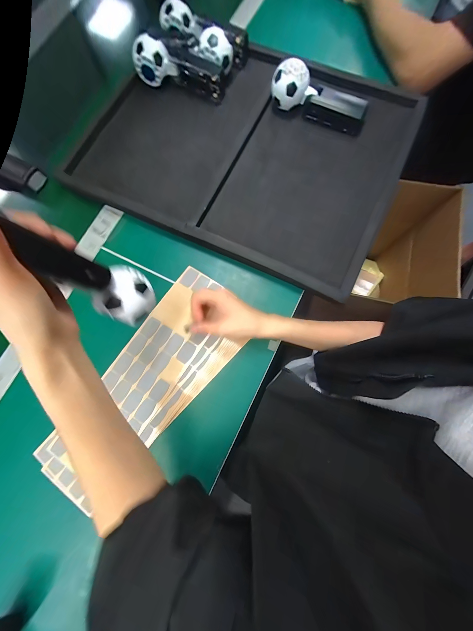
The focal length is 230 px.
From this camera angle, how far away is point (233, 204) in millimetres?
408

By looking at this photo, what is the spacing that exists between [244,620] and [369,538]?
73 millimetres

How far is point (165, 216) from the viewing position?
38.1cm

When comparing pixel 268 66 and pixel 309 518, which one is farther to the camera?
pixel 268 66

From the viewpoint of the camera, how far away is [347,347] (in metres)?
0.294

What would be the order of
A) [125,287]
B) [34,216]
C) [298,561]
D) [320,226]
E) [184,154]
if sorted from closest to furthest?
[298,561] → [34,216] → [125,287] → [320,226] → [184,154]

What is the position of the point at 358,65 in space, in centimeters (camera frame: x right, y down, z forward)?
(23.8, -48.8, 44.5)

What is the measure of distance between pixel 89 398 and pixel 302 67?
559 millimetres

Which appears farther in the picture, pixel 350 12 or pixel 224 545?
pixel 350 12

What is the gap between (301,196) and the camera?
0.386m

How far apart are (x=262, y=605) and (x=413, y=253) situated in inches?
40.06

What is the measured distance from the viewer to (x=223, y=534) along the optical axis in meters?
0.159

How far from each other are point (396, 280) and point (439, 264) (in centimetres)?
13.8

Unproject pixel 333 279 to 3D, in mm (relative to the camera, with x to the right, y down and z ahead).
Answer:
(150, -56, 351)

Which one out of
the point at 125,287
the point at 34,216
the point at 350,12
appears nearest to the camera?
the point at 34,216

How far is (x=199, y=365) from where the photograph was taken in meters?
0.347

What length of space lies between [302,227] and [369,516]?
36.7 cm

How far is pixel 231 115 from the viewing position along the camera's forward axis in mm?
429

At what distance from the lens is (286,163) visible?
405 millimetres

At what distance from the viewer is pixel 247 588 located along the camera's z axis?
0.120 meters

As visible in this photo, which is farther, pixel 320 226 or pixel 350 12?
pixel 350 12

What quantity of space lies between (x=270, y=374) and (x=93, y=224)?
18.79 inches

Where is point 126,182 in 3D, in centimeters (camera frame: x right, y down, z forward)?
(-19.3, -23.5, 40.2)
